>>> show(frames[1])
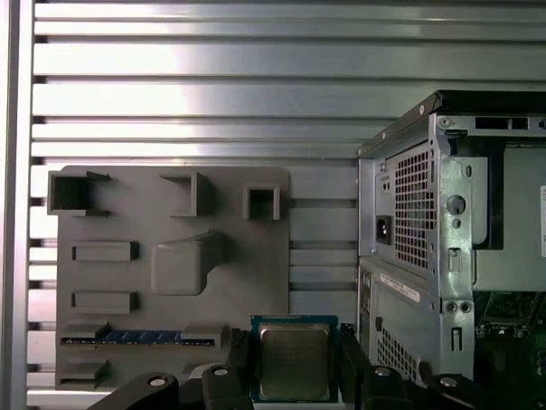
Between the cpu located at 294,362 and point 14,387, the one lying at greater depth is point 14,387.
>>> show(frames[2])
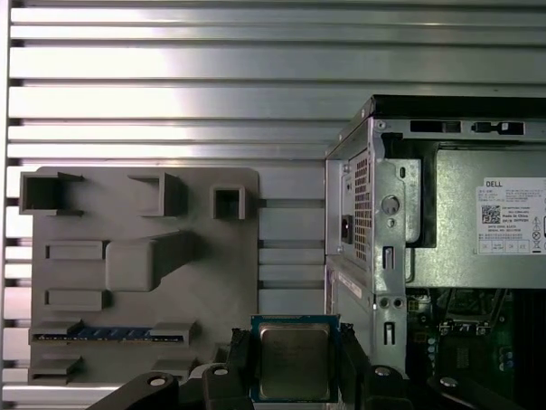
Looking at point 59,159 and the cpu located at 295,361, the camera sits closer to the cpu located at 295,361.
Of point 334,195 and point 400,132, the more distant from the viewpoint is point 334,195.
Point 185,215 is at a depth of 34.6 centimeters.
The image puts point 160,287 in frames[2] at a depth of 34.4 centimeters.
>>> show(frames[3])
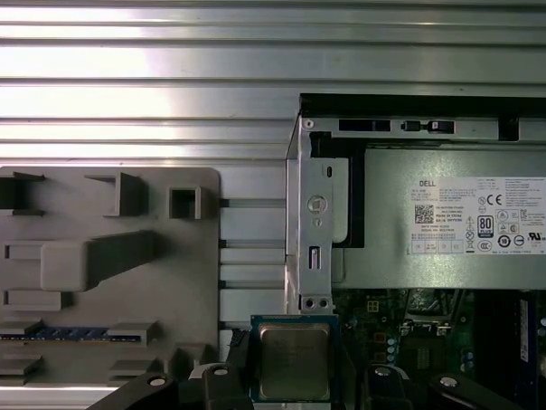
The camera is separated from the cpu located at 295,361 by 14.7 centimeters.
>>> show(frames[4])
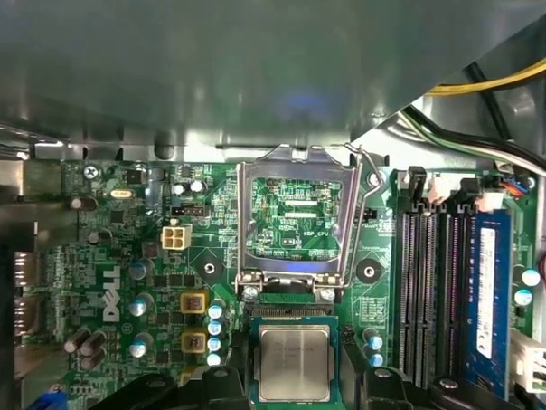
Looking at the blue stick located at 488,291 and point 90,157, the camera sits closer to the blue stick located at 488,291.
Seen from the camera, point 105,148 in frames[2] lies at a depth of 35.4 centimeters.
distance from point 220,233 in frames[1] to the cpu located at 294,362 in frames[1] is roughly 20.2 centimeters
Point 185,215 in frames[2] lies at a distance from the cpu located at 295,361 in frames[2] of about 22.6 centimeters.
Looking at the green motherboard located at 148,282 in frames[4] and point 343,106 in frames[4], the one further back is the green motherboard located at 148,282 in frames[4].
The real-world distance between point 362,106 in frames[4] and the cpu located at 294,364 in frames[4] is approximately 10.7 centimeters.
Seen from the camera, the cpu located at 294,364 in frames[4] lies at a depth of 14.7 centimeters.
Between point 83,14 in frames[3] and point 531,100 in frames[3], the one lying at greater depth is point 83,14 in frames[3].
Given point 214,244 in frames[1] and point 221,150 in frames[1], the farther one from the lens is point 221,150 in frames[1].
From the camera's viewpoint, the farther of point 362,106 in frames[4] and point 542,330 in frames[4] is point 542,330 in frames[4].
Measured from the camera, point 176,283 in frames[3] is 34.4 centimeters away.
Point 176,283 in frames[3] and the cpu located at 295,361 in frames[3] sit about 22.2 centimeters from each other.
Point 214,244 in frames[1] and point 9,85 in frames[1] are 26.2 centimeters apart.
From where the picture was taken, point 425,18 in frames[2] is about 35.7 centimeters away.
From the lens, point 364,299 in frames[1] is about 31.5 centimeters away.
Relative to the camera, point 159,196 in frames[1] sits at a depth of 33.8 centimeters.
